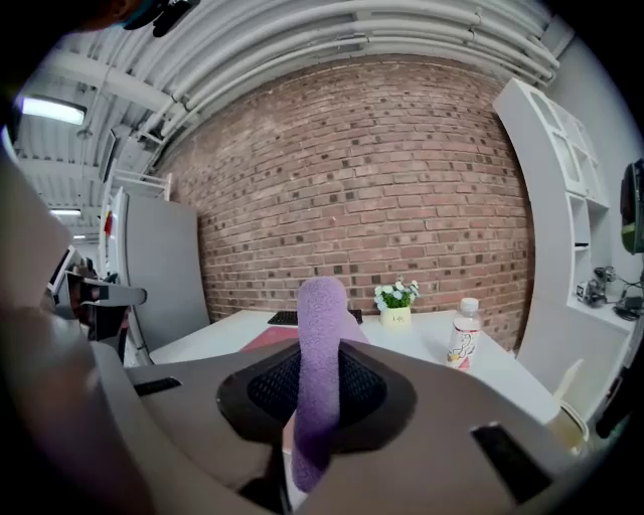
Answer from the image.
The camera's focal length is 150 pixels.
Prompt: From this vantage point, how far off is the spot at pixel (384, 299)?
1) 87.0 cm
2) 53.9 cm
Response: 2) 53.9 cm

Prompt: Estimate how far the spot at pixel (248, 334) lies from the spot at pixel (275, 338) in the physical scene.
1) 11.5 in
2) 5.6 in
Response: 2) 5.6 in

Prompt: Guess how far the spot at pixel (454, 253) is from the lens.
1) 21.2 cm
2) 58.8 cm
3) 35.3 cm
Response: 2) 58.8 cm

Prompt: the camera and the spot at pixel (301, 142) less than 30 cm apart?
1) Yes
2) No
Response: 2) No

